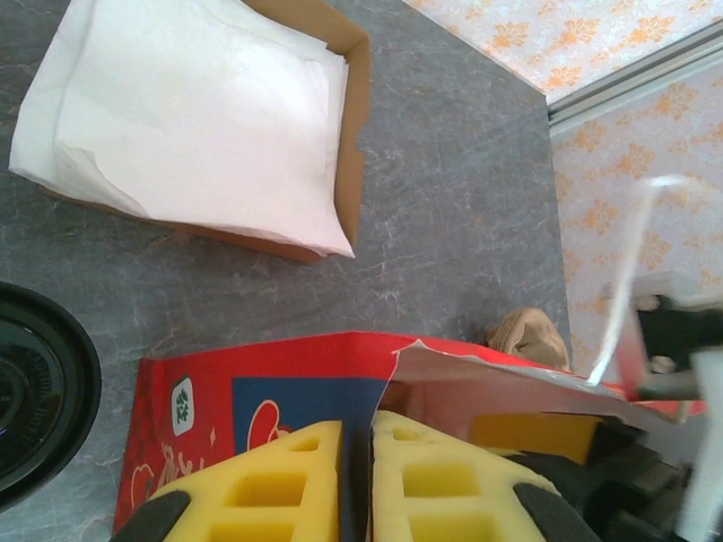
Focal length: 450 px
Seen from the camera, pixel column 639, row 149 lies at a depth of 0.671 m.
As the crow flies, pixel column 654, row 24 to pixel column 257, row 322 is 0.658 m.
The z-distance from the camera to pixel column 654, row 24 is 0.596 m.
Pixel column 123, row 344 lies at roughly 0.295 m from the camera.
